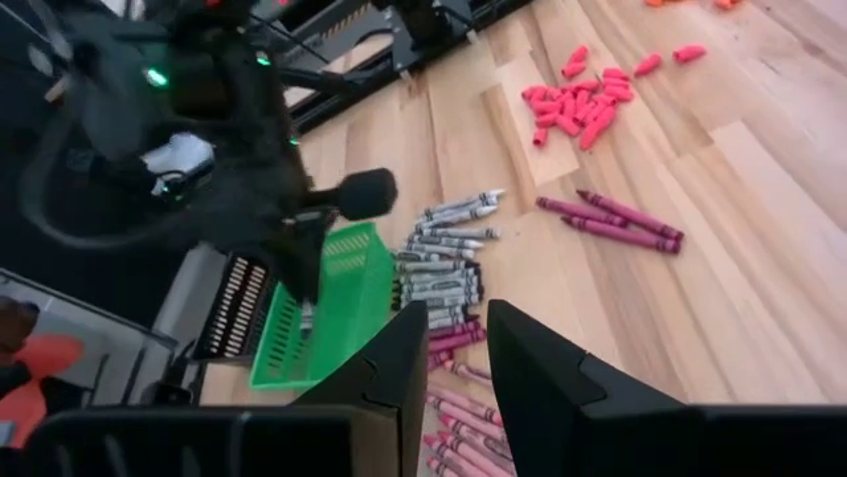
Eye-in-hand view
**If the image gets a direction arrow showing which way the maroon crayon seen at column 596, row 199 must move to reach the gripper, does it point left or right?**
left

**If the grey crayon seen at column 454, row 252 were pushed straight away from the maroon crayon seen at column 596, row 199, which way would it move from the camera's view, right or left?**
left

